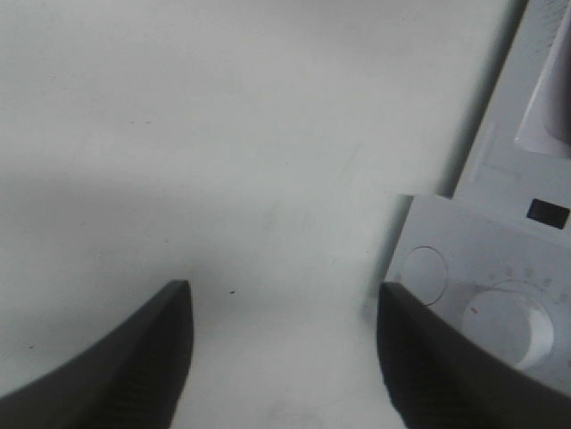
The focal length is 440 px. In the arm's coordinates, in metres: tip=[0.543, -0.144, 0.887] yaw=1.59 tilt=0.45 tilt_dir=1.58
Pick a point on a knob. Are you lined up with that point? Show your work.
Knob: pixel (508, 327)
Going straight down, the gripper lands at: (175, 180)
Gap right in the picture: about 0.131 m
Gap up in the picture: about -0.062 m
Picture right, in the arm's axes = (cos(yaw), sin(yaw)) = (cos(1.59), sin(1.59)) = (-0.019, 1.000)
Picture up, in the arm's axes = (-sin(yaw), cos(yaw)) = (-1.000, -0.019)
Move = gap right * picture right + gap up * picture up = 0.131 * (-0.019, 1.000) + (-0.062) * (-1.000, -0.019) = (0.060, 0.132) m
New position = tip + move = (0.543, -0.144) + (0.060, 0.132) = (0.603, -0.012) m
Distance to move = sqrt(0.060^2 + 0.132^2) = 0.145 m
Lined up (within 0.02 m)? 0.145 >= 0.02, so no
